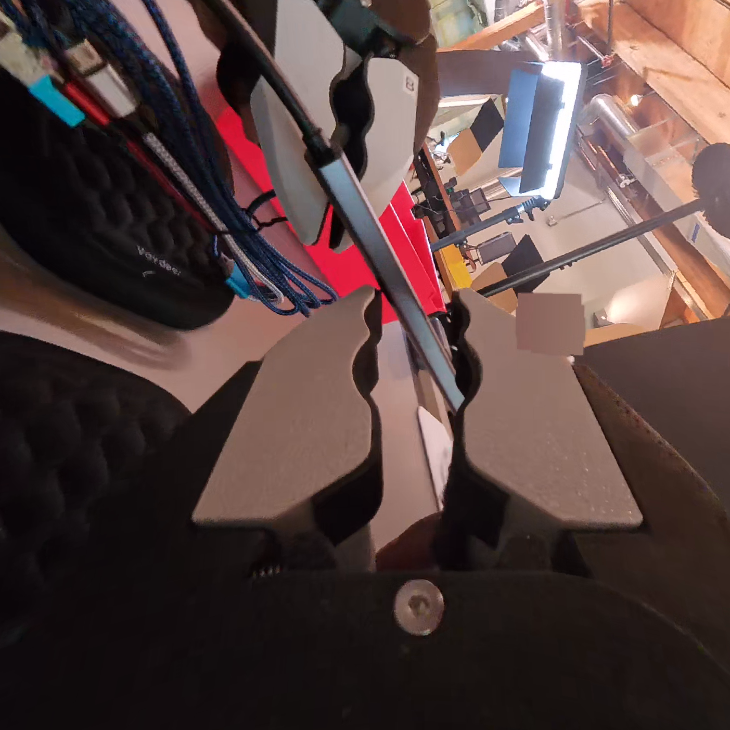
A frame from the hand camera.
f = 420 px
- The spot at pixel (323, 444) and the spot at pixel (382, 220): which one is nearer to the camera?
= spot at pixel (323, 444)
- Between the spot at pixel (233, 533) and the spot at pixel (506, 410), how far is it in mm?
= 51
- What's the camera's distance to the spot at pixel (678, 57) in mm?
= 3281
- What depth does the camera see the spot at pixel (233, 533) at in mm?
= 68
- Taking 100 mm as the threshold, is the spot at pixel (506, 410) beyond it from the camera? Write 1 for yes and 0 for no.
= 0
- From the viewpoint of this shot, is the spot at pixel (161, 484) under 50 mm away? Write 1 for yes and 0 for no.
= 0
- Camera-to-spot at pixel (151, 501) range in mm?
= 73
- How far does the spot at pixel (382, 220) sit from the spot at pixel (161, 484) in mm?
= 368
